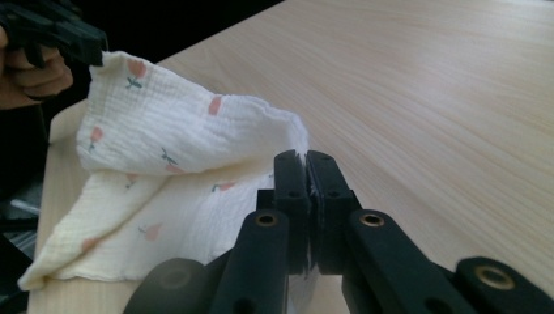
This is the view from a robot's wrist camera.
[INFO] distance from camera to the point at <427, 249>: 0.177 meters
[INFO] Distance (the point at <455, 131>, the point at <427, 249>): 0.110 meters
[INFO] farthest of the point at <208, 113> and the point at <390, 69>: the point at <390, 69>
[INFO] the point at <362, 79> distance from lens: 0.311 meters
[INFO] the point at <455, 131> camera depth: 0.233 meters
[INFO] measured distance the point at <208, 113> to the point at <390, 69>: 0.207 meters
